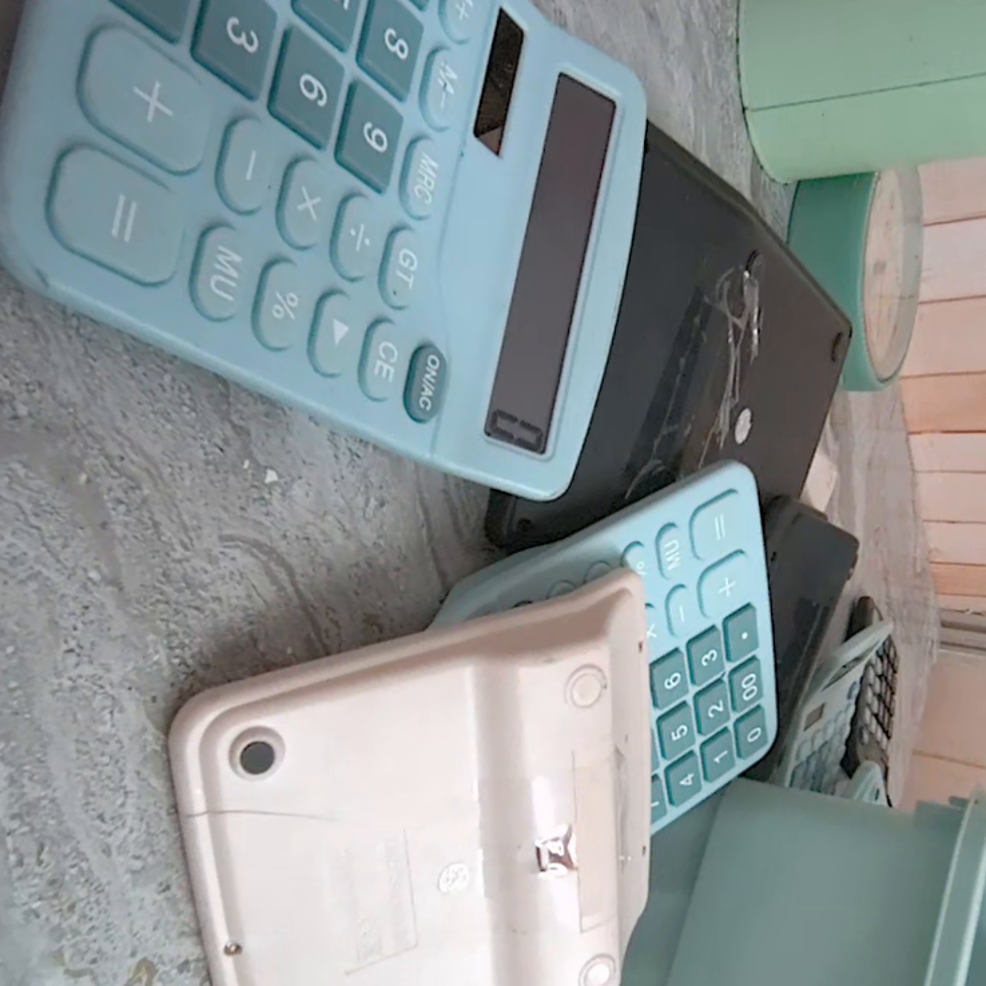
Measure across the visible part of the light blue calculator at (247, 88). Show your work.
Real size ≈ 14.8 cm
Edges: (23, 20), (635, 208)
Size in pixels = √((635 − 23)² + (208 − 20)²) = 640 px
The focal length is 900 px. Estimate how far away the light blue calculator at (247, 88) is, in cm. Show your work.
Distance from the camera = focal length × real size ÷ size in pixels = 900 × 14.8 ÷ 640 = 20.8 cm
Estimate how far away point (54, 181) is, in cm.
15.7
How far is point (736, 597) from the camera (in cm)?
30.6
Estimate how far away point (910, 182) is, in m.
0.486
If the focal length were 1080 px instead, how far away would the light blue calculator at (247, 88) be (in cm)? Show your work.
Distance from the camera = focal length × real size ÷ size in pixels = 1080 × 14.8 ÷ 640 = 25.0 cm
